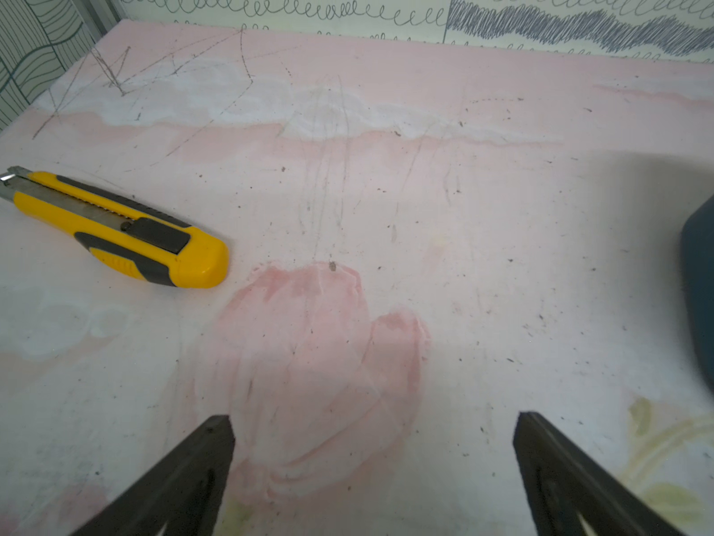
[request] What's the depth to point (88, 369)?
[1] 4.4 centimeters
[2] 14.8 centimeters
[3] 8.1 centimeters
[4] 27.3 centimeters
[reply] 2
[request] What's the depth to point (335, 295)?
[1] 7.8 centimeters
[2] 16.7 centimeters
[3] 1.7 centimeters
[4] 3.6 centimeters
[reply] 2
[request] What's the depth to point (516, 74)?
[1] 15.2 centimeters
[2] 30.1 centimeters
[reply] 2
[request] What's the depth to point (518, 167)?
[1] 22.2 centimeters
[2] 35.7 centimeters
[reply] 1
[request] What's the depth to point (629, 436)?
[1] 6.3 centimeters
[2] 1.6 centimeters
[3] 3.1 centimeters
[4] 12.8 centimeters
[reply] 4
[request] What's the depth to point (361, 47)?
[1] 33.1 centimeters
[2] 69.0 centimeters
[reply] 1
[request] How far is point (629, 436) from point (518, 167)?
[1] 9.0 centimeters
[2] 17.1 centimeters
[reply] 2
